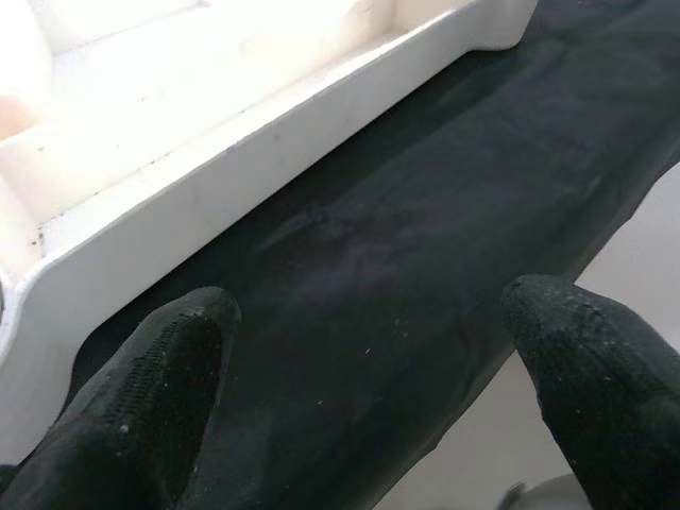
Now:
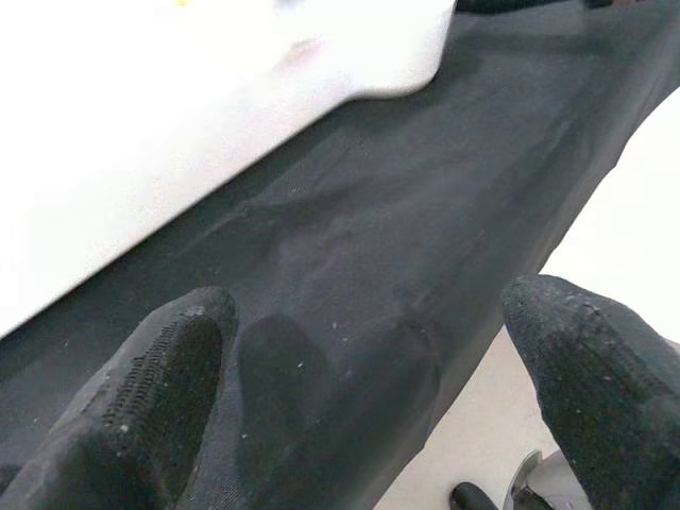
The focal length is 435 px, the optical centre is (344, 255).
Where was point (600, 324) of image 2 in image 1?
on the gripper
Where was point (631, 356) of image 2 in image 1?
on the gripper
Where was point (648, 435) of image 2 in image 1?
on the gripper
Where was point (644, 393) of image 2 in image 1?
on the gripper
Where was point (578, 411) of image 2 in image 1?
on the gripper
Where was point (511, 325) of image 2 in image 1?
on the gripper
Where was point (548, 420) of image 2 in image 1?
on the gripper
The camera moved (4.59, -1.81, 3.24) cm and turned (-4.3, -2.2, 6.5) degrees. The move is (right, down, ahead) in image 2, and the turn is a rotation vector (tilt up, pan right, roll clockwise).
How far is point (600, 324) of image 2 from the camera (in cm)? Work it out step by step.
In image 1: it moves with the camera, so can't triangulate
Estimated depth ≈ 7.2 cm
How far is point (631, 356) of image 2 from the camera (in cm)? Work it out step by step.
In image 1: it moves with the camera, so can't triangulate
Estimated depth ≈ 6.5 cm
